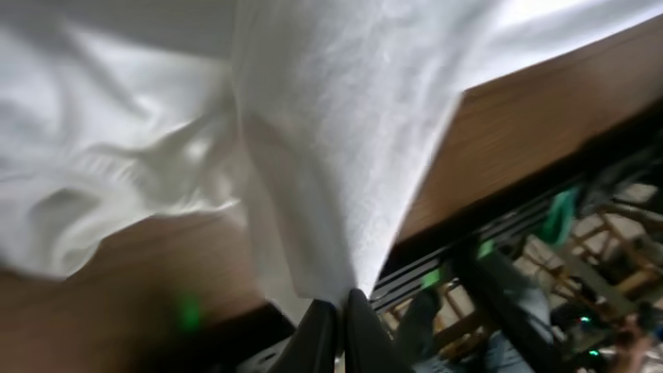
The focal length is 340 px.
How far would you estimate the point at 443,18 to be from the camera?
16.5 centimetres

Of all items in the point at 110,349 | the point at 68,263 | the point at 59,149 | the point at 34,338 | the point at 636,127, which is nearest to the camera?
the point at 59,149

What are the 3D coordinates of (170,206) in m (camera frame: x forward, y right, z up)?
(0.174, -0.085, -0.010)

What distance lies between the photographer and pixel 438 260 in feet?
1.015

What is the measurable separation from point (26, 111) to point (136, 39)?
2.00 inches

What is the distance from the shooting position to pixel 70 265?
0.574 feet

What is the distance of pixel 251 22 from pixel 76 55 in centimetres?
6.6

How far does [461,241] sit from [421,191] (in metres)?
0.078

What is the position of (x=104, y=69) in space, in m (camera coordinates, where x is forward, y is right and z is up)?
(0.130, -0.090, 0.046)

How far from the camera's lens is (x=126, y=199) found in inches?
6.45

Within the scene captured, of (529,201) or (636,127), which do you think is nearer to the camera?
(529,201)

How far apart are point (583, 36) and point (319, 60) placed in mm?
199

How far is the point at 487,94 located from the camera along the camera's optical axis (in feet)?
0.746

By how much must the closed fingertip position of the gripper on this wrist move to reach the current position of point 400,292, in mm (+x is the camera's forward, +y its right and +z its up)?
(225, 64, -67)

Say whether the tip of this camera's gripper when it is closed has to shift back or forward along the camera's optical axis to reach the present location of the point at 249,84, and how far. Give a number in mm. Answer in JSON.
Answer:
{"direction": "forward", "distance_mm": 46}

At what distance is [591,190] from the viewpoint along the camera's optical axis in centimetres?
32.9

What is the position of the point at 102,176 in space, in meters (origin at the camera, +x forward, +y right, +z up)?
(0.153, -0.107, 0.005)

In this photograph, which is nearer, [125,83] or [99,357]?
[125,83]

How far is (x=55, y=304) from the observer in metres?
0.189

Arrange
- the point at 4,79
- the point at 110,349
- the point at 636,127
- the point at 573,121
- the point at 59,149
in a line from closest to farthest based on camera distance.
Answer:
the point at 4,79
the point at 59,149
the point at 110,349
the point at 573,121
the point at 636,127

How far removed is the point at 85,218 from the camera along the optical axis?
162 millimetres

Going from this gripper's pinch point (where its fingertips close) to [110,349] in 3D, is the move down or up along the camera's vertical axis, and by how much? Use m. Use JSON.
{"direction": "down", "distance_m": 0.079}

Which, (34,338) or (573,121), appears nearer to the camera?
(34,338)

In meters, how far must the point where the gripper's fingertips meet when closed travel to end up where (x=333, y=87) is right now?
0.091

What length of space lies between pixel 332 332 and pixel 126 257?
0.165m

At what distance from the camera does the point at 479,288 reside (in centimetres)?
29.5

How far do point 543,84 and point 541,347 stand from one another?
0.194m
